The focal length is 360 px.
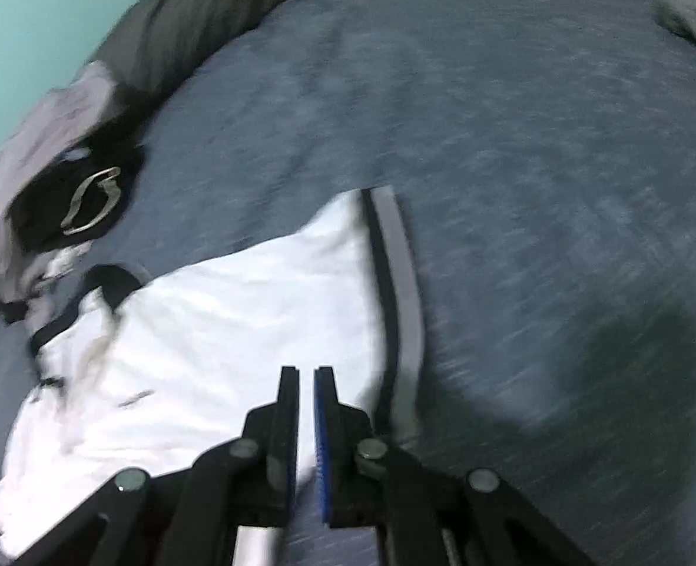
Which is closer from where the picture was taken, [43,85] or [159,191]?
[159,191]

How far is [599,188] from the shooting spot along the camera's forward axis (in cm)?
15.4

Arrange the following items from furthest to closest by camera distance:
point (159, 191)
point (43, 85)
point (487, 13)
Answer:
point (43, 85) > point (159, 191) > point (487, 13)

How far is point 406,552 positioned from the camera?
0.045 m

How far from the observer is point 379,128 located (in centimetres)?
25.6

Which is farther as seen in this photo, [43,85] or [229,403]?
[43,85]

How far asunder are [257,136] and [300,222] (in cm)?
15.3

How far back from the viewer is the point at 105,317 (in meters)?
0.305

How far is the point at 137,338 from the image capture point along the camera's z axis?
264mm

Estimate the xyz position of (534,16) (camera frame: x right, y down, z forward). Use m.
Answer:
(0.176, -0.233, 0.226)

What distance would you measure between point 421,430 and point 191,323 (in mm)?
172

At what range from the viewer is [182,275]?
0.265 metres

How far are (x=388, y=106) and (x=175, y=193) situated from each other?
261 millimetres

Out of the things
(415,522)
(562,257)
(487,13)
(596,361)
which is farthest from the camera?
(487,13)

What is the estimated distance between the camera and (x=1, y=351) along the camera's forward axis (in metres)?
0.529

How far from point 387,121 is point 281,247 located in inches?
5.06

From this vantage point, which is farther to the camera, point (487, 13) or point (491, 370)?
point (487, 13)

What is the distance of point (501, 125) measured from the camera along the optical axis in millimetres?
201

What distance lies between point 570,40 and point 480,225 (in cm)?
19.3

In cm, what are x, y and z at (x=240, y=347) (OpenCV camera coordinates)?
(-6.5, 3.9, 21.1)

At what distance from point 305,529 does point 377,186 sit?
8.12 inches

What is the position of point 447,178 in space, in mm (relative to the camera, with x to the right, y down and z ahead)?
(61, -62, 206)

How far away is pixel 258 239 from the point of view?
0.263 meters
